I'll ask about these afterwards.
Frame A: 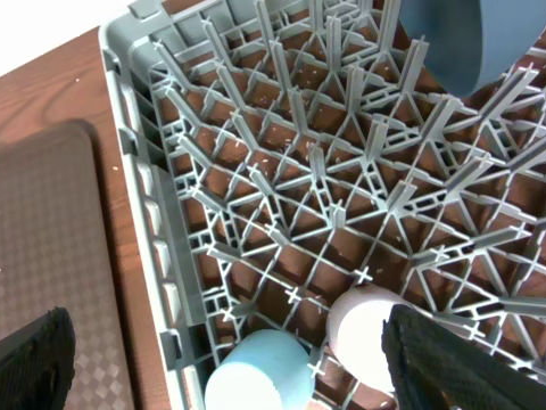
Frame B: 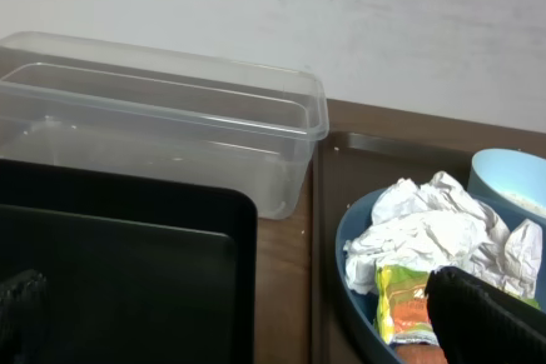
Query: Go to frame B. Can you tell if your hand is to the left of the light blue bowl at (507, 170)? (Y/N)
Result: Y
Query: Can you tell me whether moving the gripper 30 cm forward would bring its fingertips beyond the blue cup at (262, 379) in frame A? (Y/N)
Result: Y
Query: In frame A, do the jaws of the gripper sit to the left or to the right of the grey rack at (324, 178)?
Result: left
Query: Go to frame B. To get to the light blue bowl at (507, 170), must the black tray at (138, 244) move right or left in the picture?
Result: right
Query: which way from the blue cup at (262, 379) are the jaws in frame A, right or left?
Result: left
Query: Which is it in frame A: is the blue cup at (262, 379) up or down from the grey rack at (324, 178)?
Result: down
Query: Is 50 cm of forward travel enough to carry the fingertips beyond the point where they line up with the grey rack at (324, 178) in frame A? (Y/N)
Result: Y
